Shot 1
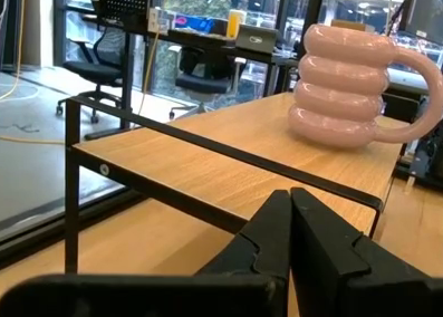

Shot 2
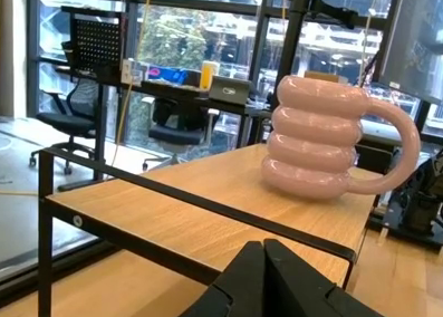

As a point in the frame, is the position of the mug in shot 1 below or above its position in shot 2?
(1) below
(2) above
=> (2)
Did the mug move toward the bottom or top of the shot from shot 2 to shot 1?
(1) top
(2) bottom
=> (1)
